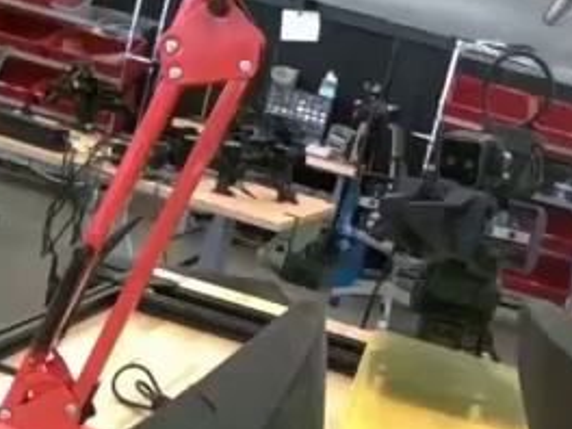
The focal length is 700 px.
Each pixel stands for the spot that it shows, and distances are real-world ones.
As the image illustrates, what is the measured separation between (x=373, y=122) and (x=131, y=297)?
5.043 metres

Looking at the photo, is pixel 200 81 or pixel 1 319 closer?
pixel 200 81

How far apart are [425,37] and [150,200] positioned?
12.008ft

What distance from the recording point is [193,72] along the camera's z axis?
37.5 centimetres

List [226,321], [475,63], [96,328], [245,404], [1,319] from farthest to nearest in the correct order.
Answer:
1. [475,63]
2. [1,319]
3. [226,321]
4. [96,328]
5. [245,404]

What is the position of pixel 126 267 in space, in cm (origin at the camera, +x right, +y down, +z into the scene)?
(-35.0, 11.8, 161.3)

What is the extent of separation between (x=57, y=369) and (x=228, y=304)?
1.521ft

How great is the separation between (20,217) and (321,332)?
4.881 meters

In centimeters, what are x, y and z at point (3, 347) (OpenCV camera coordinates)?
(-24.1, 11.5, 63.1)

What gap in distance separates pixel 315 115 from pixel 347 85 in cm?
34.5

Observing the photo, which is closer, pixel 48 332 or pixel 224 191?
pixel 48 332

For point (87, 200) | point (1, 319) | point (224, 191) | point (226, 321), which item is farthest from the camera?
point (1, 319)

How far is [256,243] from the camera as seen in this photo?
3.209 metres

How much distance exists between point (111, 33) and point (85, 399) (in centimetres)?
563.1

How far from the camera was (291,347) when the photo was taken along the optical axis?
8.7 centimetres

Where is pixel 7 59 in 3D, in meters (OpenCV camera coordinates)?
(-2.059, -1.157, 5.473)

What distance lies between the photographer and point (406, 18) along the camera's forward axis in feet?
17.555

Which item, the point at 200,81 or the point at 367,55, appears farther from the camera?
the point at 367,55

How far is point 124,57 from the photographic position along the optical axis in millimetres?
5637

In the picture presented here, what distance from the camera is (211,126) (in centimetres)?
38.3

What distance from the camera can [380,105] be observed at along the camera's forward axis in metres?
5.309

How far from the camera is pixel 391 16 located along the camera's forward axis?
536.9 cm

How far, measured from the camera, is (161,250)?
15.59 inches
